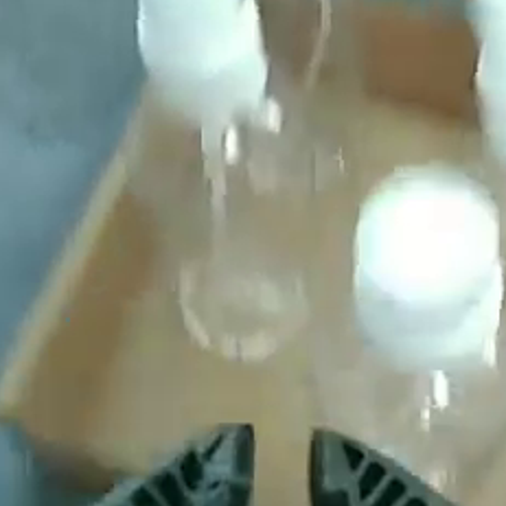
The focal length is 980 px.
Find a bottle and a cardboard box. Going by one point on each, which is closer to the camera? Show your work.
Bottle: at (224, 176), depth ≈ 20.9 cm
Cardboard box: at (108, 384), depth ≈ 26.3 cm
Depths: 20.9 < 26.3
Answer: bottle
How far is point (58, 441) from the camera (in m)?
0.224
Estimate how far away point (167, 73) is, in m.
0.178
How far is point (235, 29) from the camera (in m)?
0.174
